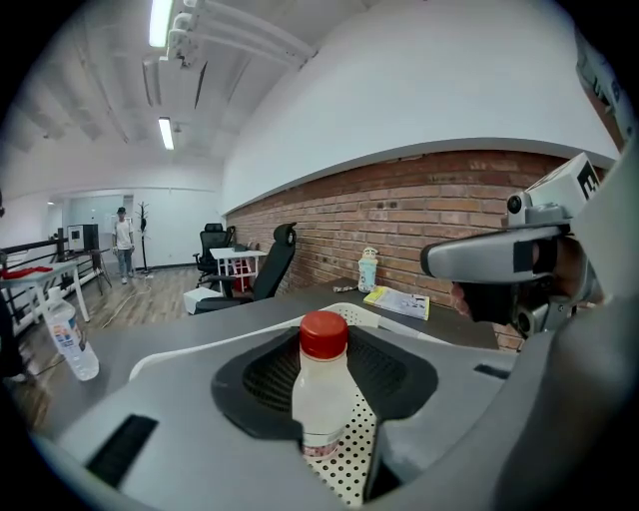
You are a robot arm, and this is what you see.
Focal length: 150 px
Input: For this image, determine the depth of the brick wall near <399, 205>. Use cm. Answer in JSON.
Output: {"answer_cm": 68.4}
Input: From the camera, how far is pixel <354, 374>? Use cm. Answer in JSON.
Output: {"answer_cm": 8.4}
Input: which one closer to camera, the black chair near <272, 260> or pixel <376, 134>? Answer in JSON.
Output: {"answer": "pixel <376, 134>"}
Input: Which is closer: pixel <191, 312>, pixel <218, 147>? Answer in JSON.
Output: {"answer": "pixel <191, 312>"}
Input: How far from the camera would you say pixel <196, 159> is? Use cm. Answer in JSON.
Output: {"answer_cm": 311.9}
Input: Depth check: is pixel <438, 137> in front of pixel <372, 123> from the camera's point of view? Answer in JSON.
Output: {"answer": true}
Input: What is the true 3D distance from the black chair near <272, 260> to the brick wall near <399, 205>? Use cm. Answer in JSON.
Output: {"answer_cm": 95.1}
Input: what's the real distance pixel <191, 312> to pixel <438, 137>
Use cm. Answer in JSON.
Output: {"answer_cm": 267.2}
